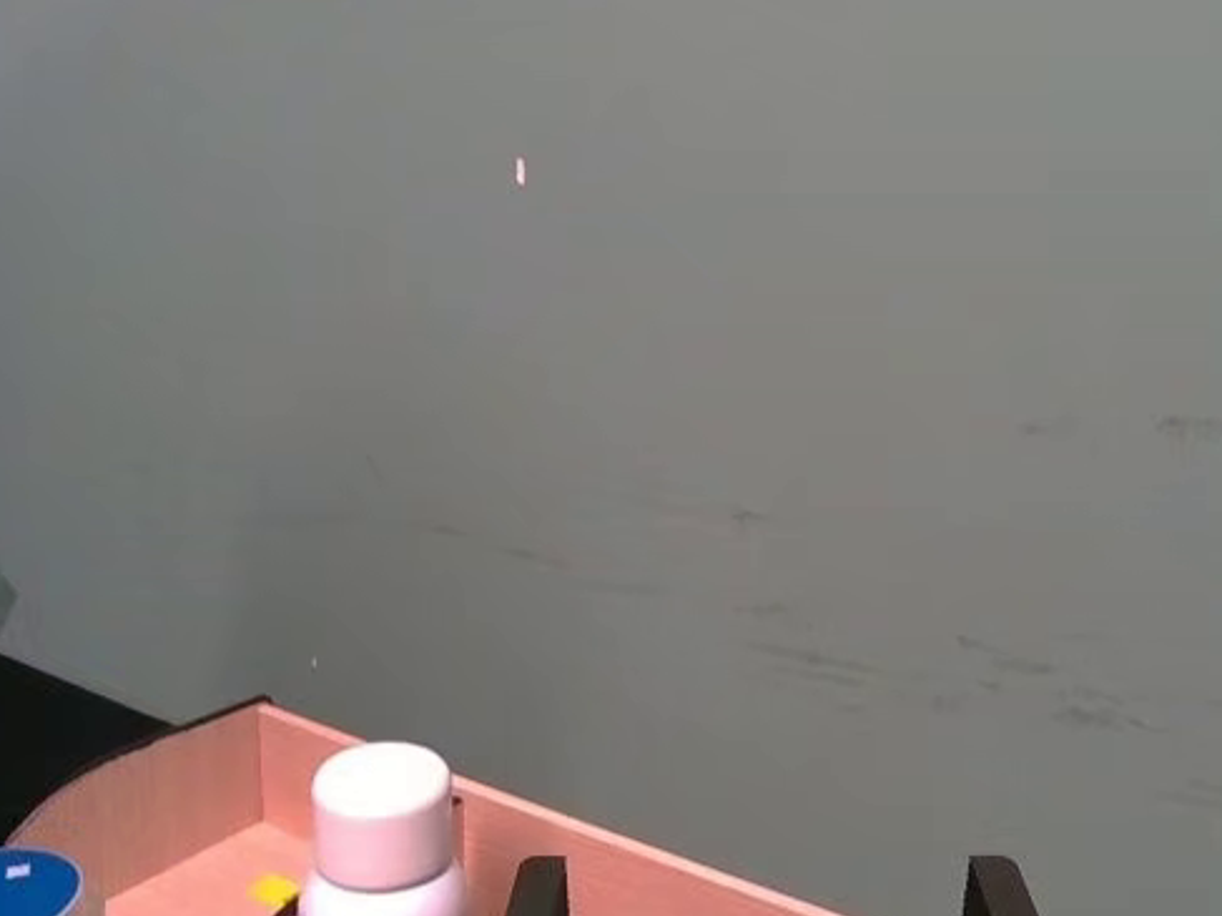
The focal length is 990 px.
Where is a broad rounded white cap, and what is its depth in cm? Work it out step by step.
Location: (385, 824)
Endpoints: (379, 743), (385, 888)
Apparent size = √((385 - 379)² + (888 - 743)²) = 145 px
Real size ≈ 3.9 cm
Distance = focal length × real size / apparent size = 990 × 3.9 / 145 = 26.6 cm
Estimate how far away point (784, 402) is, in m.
0.426
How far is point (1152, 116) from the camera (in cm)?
34.1
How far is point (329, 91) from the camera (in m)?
0.495
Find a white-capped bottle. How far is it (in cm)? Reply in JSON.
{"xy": [385, 889], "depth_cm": 25.4}
